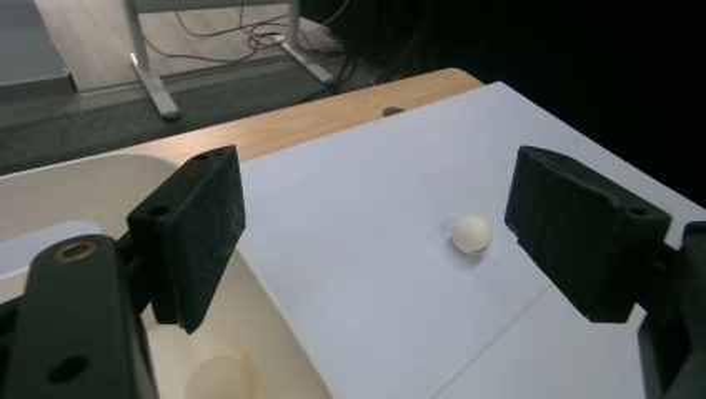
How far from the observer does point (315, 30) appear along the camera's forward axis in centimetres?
232.1

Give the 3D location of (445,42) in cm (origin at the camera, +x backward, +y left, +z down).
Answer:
(-160.0, -42.1, -69.9)

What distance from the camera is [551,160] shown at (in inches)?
3.69

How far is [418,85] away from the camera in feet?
2.16

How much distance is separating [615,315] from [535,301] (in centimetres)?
30.6

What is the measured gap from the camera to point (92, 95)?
1460 millimetres

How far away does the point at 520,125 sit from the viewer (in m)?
0.58

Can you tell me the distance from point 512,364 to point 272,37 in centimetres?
220.6

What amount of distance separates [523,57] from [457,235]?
1.27 metres

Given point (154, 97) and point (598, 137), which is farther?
point (154, 97)

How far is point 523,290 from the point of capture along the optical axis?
356mm

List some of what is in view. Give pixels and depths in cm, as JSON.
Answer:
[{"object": "ball", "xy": [470, 233], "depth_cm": 35.3}]

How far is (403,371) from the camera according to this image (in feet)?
0.91

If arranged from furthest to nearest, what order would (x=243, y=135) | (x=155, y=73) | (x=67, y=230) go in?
1. (x=155, y=73)
2. (x=243, y=135)
3. (x=67, y=230)

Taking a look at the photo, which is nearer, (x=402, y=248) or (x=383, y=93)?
(x=402, y=248)

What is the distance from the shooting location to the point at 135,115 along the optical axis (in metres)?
1.43

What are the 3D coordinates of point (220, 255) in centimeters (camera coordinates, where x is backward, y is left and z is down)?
(-9.2, 3.3, 1.4)

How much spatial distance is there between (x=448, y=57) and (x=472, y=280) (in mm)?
1493
